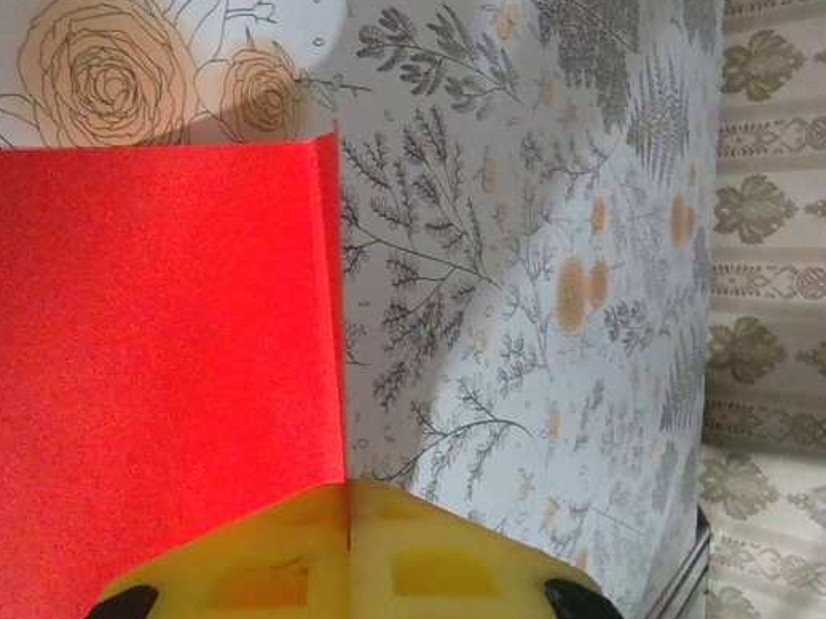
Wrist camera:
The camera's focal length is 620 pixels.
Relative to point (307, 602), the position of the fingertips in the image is higher.
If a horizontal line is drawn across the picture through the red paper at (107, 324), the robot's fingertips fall below it.
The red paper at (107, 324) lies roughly 6 centimetres from the fingertips.
